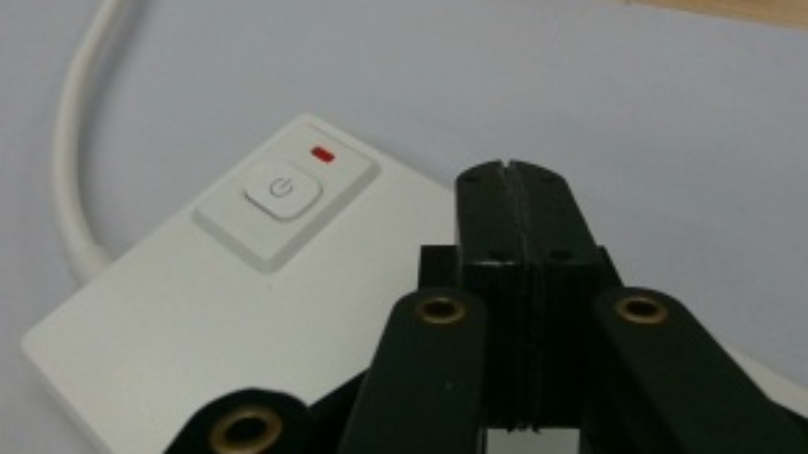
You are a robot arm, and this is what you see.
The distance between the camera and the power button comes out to 14 centimeters.
